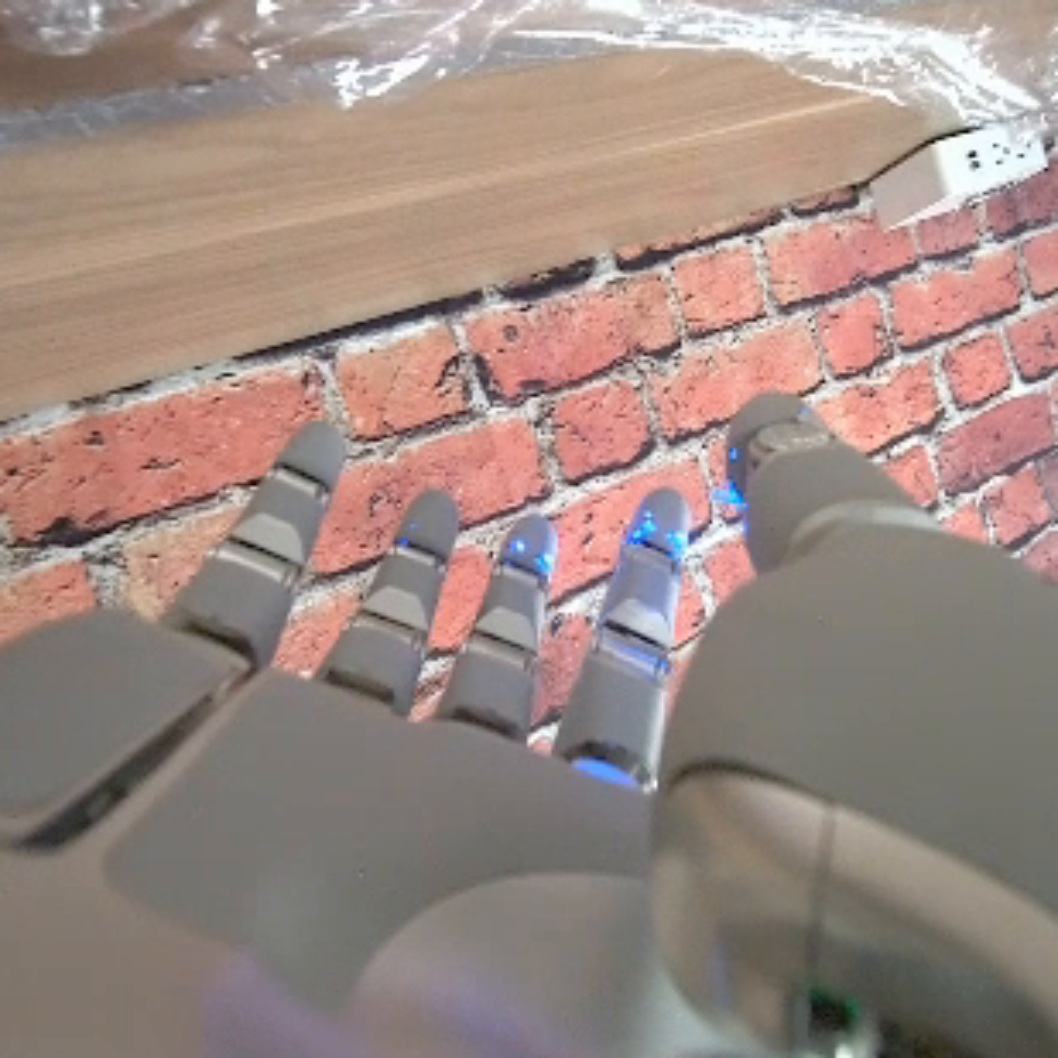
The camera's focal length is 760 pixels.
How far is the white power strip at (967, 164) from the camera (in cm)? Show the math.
Physical size ≈ 15.4 cm
Edge pixels: (873, 201), (1039, 137)
Size in pixels = √((1039 - 873)² + (201 - 137)²) = 178 px
Depth = focal length · physical size / size in pixels = 760 · 15.4 / 178 = 65.8 cm
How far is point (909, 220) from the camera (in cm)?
66.6
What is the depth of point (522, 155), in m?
0.342
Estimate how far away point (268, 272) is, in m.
0.359
